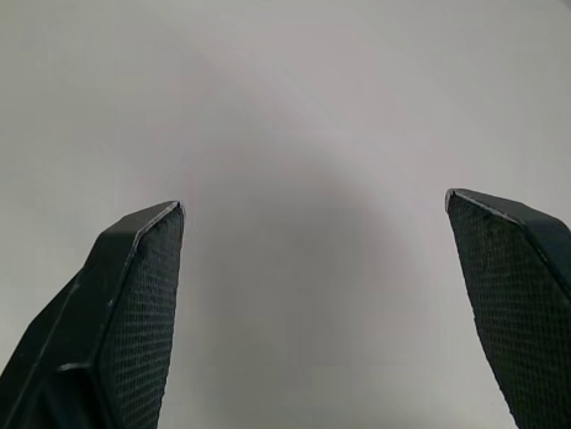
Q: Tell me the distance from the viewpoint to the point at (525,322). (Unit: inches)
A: 2.9 in
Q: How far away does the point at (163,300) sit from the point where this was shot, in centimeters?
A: 8.4 cm
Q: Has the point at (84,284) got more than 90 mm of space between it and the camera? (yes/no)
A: No
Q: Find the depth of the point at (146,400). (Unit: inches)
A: 2.9 in
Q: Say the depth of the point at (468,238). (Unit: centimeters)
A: 9.5 cm
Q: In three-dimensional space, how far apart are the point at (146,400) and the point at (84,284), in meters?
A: 0.021 m
